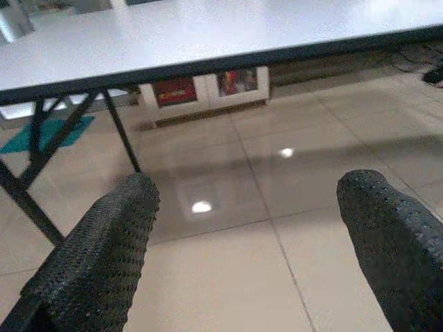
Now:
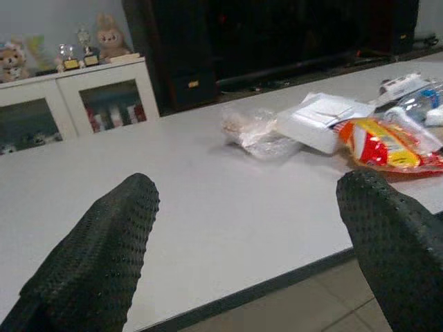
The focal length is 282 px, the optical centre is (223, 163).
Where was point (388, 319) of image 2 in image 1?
on the gripper
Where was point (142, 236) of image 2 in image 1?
on the gripper
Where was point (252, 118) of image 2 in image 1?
out of view
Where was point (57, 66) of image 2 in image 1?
out of view
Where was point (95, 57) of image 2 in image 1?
out of view
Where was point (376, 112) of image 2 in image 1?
out of view
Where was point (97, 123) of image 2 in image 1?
out of view
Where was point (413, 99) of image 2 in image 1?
out of view
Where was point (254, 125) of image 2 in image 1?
out of view
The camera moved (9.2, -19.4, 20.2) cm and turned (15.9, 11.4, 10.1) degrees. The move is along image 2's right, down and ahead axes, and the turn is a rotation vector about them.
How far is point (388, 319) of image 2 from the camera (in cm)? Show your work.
Match in image 1: it moves with the camera, so can't triangulate
Estimated depth: about 7.3 cm
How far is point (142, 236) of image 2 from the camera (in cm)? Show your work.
Match in image 1: it moves with the camera, so can't triangulate
Estimated depth: about 8.6 cm
